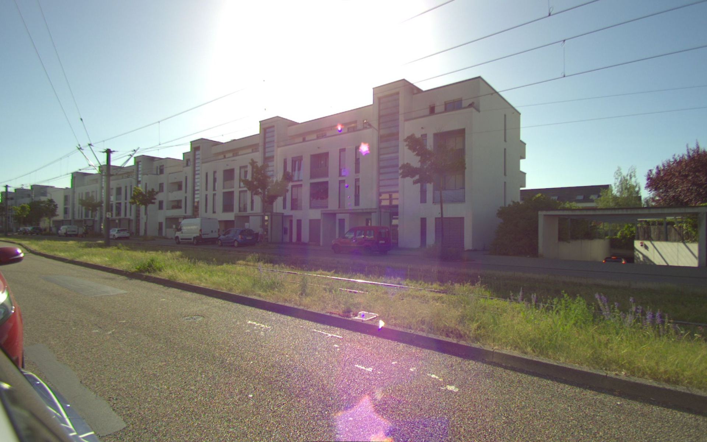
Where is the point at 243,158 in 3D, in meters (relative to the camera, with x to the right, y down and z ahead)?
(-12.14, -6.89, 42.91)

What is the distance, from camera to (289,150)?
124ft

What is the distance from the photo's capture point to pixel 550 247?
2098cm

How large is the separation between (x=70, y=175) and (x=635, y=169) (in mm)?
103640

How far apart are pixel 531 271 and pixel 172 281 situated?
40.1 feet

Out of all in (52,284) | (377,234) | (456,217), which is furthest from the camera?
(456,217)

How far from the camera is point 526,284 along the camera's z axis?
9.96 meters

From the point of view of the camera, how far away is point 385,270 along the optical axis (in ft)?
43.6

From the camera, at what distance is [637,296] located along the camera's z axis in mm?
8413

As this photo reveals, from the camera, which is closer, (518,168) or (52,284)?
(52,284)

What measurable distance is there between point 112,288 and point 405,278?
7797mm

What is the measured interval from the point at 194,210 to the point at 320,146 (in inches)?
998

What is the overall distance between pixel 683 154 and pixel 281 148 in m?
33.2

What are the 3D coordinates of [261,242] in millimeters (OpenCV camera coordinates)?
(-7793, 1954, 33162)

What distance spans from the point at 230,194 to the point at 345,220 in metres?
20.3

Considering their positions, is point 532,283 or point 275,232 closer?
point 532,283

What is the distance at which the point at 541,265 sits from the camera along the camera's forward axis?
16.6 metres

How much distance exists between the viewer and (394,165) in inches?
1257

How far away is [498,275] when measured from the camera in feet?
39.3

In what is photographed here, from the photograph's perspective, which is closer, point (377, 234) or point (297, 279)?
point (297, 279)

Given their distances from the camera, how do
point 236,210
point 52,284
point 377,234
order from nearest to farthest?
point 52,284 → point 377,234 → point 236,210

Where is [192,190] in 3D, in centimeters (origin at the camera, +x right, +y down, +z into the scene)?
(-2154, -395, 5079)

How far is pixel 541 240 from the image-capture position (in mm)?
20197
